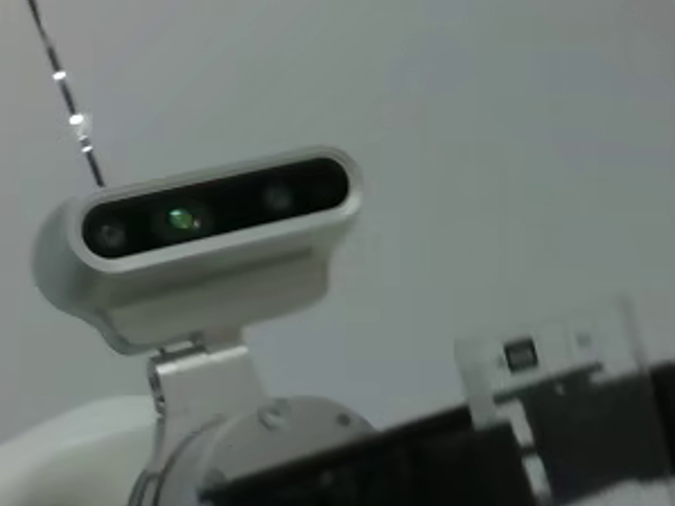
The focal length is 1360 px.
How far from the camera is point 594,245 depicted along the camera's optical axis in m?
0.894

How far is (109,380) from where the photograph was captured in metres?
0.829

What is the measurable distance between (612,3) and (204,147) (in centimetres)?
29.2

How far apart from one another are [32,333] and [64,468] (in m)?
0.347

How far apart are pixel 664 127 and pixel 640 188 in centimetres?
4.6

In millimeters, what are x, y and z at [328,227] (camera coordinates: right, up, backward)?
(-3, 8, -404)

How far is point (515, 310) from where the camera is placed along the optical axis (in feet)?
2.894

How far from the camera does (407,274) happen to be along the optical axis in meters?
0.872

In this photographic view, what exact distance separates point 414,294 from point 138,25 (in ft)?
0.790

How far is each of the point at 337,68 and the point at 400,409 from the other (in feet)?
0.727

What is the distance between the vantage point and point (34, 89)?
0.836 metres

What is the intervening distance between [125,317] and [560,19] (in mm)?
569

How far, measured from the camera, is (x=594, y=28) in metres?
0.908

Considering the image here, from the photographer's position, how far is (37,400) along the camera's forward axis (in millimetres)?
818

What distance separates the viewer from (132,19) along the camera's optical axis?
855 millimetres

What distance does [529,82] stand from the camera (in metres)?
0.897

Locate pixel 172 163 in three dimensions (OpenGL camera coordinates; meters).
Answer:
(-0.102, 0.055, -0.852)

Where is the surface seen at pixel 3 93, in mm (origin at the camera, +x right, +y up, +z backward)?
(-200, 95, -832)
